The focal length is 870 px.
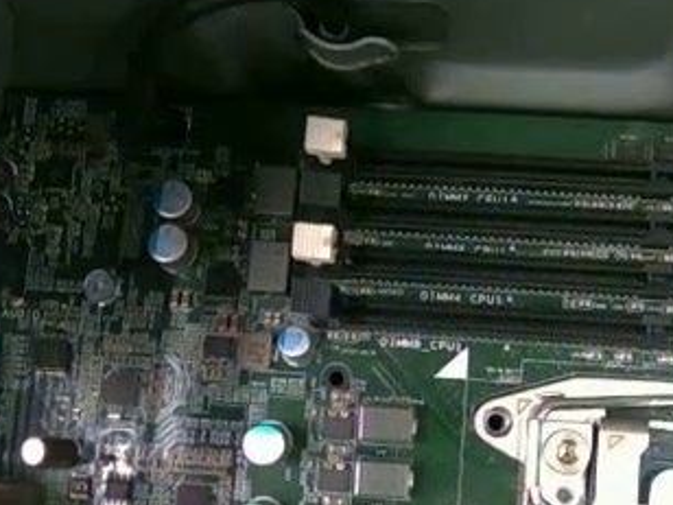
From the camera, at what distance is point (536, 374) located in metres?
0.169

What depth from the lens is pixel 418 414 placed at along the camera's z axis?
17.0cm

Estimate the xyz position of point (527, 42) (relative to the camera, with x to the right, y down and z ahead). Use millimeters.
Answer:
(35, -38, 158)

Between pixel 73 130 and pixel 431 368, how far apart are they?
0.302ft

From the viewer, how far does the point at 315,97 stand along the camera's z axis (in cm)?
18.3

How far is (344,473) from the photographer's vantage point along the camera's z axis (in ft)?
0.552

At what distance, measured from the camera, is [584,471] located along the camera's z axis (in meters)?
0.159

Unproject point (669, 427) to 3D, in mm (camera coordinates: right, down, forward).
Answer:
(64, 34, 161)

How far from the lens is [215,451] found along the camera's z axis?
17.3cm

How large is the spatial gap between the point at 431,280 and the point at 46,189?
0.084 metres

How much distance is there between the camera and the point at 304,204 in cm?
16.5

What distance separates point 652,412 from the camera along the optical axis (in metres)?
0.163

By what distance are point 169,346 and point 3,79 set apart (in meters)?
0.059

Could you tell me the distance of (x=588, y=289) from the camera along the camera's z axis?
17.0cm

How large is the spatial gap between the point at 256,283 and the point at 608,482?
7.9cm

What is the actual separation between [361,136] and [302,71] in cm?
1.9

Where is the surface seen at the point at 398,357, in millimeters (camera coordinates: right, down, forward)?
(13, 21, 173)

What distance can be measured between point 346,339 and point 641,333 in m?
0.058
